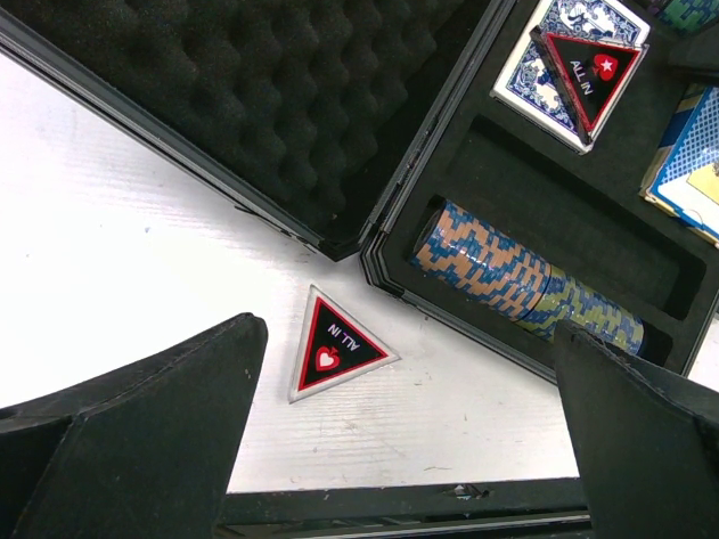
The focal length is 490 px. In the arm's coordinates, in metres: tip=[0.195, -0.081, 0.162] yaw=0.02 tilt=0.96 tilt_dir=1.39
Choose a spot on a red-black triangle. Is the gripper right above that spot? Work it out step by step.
Red-black triangle: pixel (343, 351)
Spot straight below the gripper: (348, 310)
Gap right in the picture ≈ -0.002 m
Gap up in the picture ≈ -0.025 m
Picture right, in the arm's axes = (cos(yaw), sin(yaw)) = (cos(0.02), sin(0.02)) = (1.000, 0.020)
Picture up, in the arm's axes = (-sin(yaw), cos(yaw)) = (-0.020, 1.000)
Move = gap right × picture right + gap up × picture up = -0.002 × (1.000, 0.020) + (-0.025) × (-0.020, 1.000) = (-0.002, -0.025) m
Target = tip + move = (0.195, -0.081) + (-0.002, -0.025) = (0.193, -0.106) m
Distance to move = √((-0.002)² + (-0.025)²) = 0.025 m
Lined up (within 0.02 m)? 0.025 ≥ 0.02, so no
